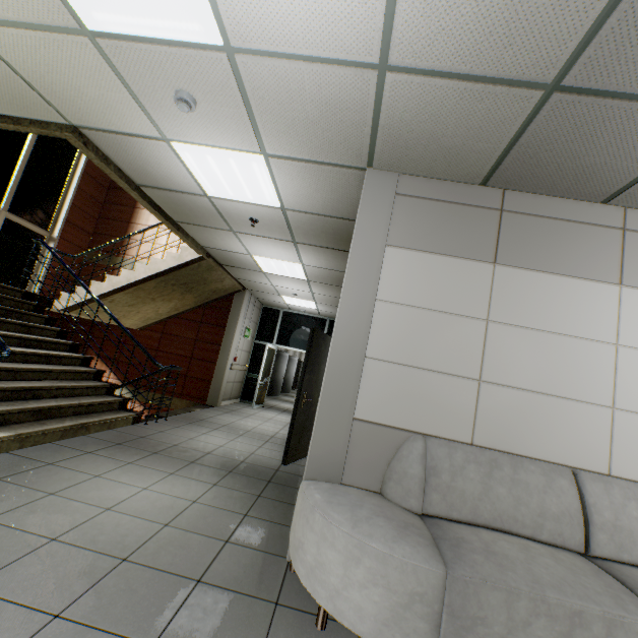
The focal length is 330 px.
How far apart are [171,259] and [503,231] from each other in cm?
593

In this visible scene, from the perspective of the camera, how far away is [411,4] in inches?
64.9

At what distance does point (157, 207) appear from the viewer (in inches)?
189

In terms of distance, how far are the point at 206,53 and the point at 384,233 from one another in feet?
5.88

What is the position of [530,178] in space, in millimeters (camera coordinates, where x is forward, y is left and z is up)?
(2649, -1731, 1149)

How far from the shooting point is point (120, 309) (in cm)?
749

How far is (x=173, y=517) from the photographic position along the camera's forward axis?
268cm

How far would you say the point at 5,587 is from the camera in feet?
5.49

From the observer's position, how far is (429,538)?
1.84m

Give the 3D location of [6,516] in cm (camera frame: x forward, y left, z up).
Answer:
(225, 215, -136)

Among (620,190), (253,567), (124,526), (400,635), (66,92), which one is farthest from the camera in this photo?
(66,92)

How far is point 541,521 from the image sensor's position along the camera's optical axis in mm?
2137

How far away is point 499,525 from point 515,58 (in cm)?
283

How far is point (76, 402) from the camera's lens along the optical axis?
14.3 feet

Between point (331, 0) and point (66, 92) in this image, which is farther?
point (66, 92)

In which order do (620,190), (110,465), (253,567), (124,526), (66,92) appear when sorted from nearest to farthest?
(253,567)
(124,526)
(620,190)
(66,92)
(110,465)

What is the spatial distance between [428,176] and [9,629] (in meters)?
3.83

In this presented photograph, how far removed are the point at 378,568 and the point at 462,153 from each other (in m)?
2.85

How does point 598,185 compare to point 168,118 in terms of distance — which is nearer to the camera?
point 598,185

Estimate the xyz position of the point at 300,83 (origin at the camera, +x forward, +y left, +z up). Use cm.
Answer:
(224, 13, 162)

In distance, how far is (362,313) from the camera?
8.94ft

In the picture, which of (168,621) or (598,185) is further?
(598,185)

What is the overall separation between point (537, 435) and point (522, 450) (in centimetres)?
17
